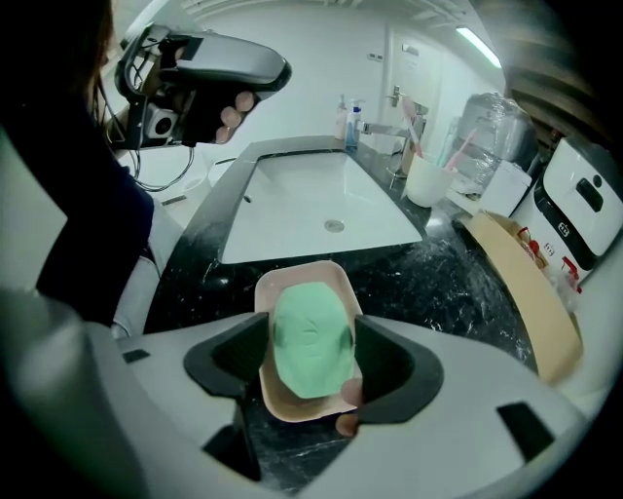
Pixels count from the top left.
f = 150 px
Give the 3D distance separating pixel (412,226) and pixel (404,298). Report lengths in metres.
Looks like 0.144 m.
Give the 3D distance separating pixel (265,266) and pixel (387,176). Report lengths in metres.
Looks like 0.337 m.
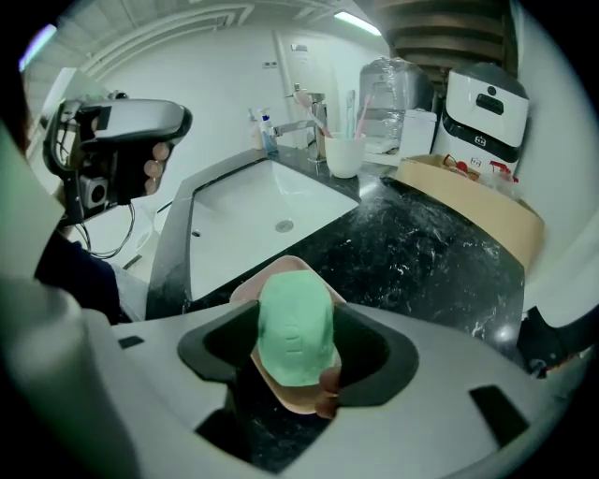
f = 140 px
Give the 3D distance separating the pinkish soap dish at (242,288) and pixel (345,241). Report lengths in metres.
Looks like 0.128 m.
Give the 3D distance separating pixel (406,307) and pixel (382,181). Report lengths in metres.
Looks like 0.235 m.
